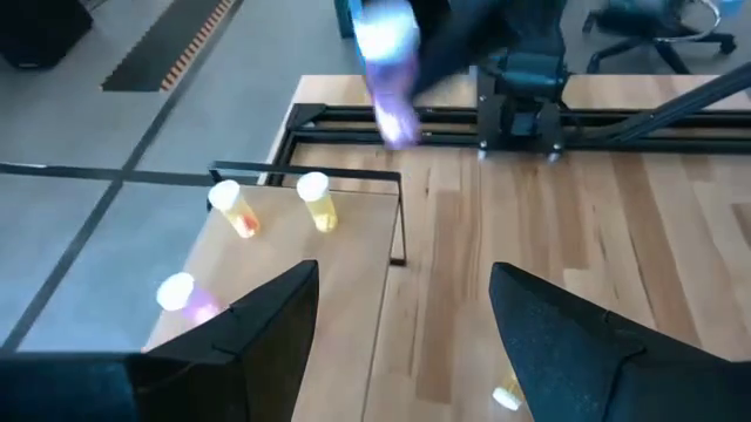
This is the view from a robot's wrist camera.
Operator: Relative to the gripper, which way, right or left in the camera view, is the yellow bottle at 313,194's sideways misalignment?
Robot: left
Operator: If the white cap at 176,288 slid a bit rightward in the camera's view, would the room between it and the gripper become larger or smaller?
Robot: smaller
Operator: If someone pokes the left side of the white cap at 176,288 from the camera's perspective, does it slide farther or closer with respect to the yellow bottle at 313,194?
Robot: closer
Operator: Cropping in from just one edge, from which edge, top or bottom, would the white cap at 176,288 survive longer than the yellow bottle at 313,194?
Robot: top
